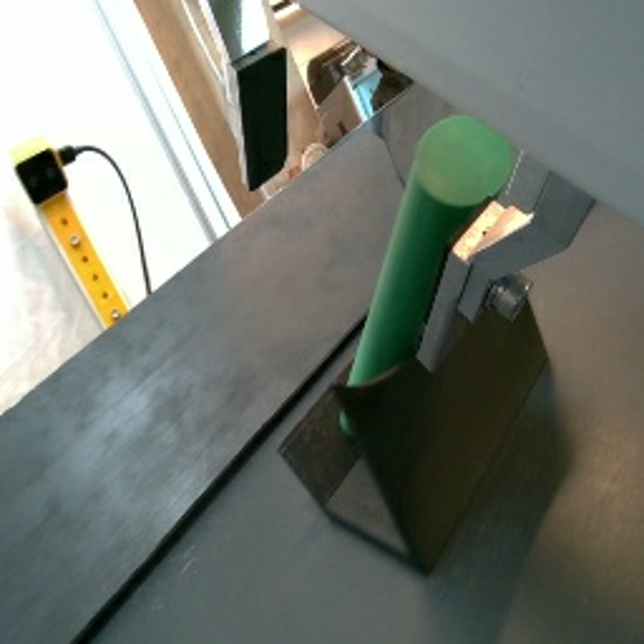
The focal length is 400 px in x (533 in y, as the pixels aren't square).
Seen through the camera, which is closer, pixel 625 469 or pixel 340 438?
pixel 625 469

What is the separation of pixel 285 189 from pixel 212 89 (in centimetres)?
260.4

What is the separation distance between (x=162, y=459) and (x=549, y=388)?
1.013ft

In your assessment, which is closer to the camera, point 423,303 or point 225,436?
point 423,303

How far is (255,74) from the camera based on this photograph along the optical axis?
0.188 m

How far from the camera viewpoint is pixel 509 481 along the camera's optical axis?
0.173m

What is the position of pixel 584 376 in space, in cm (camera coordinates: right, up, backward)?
(13.2, -1.9, -19.1)

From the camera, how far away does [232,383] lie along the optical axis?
15.48 inches

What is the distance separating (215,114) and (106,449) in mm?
2755

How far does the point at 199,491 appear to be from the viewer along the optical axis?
33.9 centimetres

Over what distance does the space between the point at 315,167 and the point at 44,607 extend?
1.571 feet

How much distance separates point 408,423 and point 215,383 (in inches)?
10.59

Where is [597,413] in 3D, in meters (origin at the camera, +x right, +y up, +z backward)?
(0.124, -0.029, -0.171)

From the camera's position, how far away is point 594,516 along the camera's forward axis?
0.140 meters

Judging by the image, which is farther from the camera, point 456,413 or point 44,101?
point 44,101

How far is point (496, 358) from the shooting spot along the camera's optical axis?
19.4cm

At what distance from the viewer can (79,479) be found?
13.70 inches

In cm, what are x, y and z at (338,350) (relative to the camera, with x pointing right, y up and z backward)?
(2.5, -2.1, -42.0)

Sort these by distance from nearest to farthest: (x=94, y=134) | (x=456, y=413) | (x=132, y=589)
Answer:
(x=456, y=413) < (x=132, y=589) < (x=94, y=134)

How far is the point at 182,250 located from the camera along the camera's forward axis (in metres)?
0.572

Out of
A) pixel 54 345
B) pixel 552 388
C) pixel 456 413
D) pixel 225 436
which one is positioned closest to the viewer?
pixel 456 413

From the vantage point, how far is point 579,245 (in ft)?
0.921

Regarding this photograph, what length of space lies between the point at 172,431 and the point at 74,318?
24.6 centimetres
